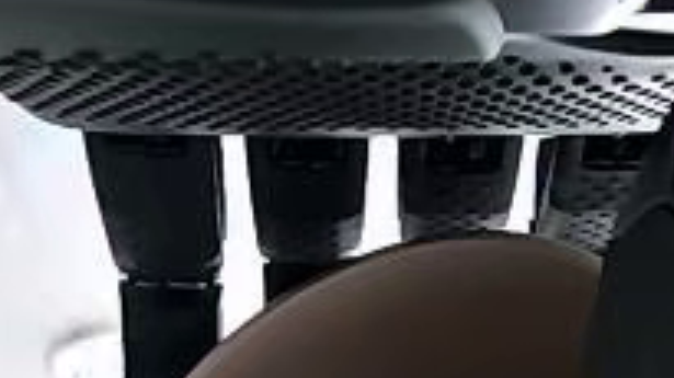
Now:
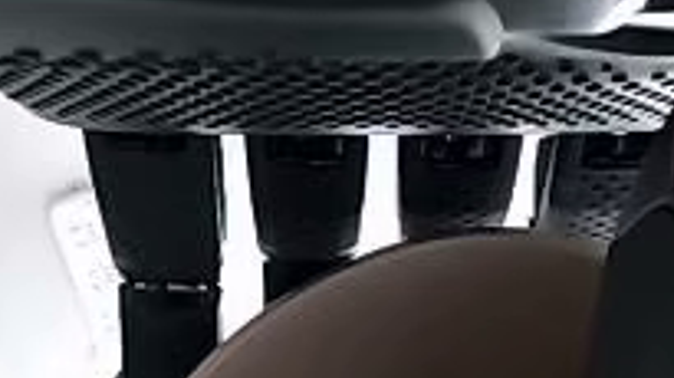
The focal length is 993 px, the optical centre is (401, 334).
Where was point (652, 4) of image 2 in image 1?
on the gripper
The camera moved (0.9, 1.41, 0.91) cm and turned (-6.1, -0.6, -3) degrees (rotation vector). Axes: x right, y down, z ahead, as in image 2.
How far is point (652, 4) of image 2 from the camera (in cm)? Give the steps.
In image 1: it moves with the camera, so can't triangulate
Depth by eye ≈ 7.5 cm
